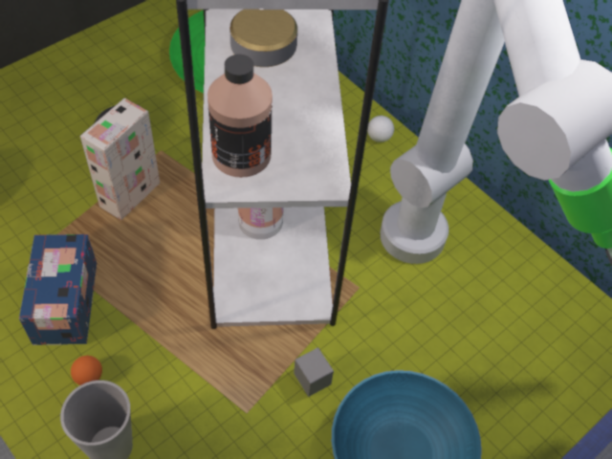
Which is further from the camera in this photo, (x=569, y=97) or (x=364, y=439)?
(x=364, y=439)

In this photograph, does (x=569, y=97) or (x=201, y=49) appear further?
(x=201, y=49)

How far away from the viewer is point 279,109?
948 mm

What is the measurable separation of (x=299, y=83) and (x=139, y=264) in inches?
14.65

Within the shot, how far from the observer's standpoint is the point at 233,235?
1171 millimetres

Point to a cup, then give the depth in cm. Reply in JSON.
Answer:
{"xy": [98, 420], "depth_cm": 98.3}

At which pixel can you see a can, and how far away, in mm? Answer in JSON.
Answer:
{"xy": [264, 35], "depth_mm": 970}

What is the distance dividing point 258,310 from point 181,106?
0.421 meters

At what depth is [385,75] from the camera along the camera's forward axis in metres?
1.358

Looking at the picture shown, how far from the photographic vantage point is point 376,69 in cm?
71.0

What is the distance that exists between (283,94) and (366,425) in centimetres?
43.3

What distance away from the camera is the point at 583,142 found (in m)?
0.656

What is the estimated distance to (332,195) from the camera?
34.50 inches

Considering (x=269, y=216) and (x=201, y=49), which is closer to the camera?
(x=269, y=216)

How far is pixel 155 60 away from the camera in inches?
54.87

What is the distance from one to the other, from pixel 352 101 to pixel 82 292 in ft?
1.884

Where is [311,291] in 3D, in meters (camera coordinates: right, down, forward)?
(0.007, 0.088, 1.122)

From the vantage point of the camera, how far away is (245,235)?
117.2 centimetres

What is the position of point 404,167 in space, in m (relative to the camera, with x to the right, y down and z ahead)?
(0.129, -0.081, 1.040)
